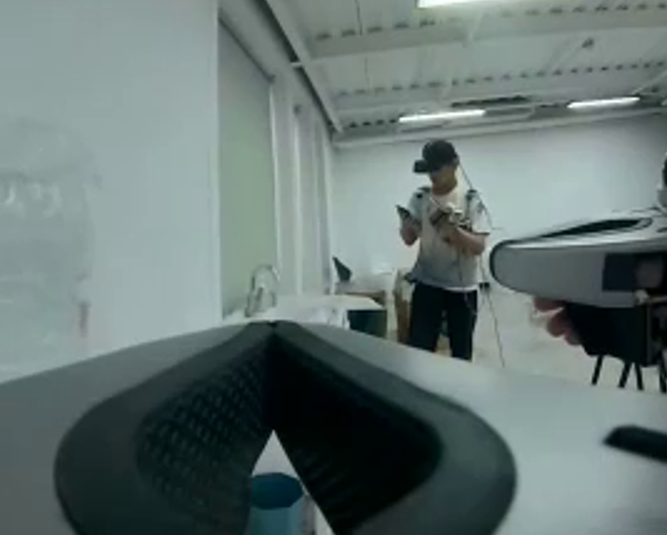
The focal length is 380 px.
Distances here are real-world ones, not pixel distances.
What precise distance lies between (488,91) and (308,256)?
9.739 feet

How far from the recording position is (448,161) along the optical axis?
1955 millimetres

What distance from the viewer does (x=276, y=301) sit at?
2.104 m

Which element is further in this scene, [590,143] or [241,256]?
[590,143]

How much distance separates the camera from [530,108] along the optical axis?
4543 millimetres

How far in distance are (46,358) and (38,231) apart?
179 mm

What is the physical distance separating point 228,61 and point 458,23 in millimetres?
2079

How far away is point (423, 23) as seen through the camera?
277.1cm

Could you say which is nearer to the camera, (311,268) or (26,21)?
(26,21)

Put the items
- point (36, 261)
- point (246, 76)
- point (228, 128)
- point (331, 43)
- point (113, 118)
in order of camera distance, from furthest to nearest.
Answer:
point (331, 43), point (246, 76), point (228, 128), point (113, 118), point (36, 261)

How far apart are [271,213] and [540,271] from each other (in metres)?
2.779

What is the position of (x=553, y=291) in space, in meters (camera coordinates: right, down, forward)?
(0.116, 0.018, 0.200)

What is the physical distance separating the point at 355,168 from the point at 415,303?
322.0 cm

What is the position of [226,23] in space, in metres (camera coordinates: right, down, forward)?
(-0.650, -1.508, 1.949)

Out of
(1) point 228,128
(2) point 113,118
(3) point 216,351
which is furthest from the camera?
(1) point 228,128

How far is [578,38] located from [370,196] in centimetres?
308.8

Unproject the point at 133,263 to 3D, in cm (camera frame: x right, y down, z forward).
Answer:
(-55.6, 1.4, 99.2)

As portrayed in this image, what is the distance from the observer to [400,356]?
0.328 ft

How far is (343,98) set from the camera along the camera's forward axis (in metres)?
4.323

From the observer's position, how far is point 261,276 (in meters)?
1.859

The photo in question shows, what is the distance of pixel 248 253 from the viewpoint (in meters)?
2.355

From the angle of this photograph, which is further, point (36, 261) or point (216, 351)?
point (36, 261)

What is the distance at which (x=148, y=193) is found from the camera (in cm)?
104.3
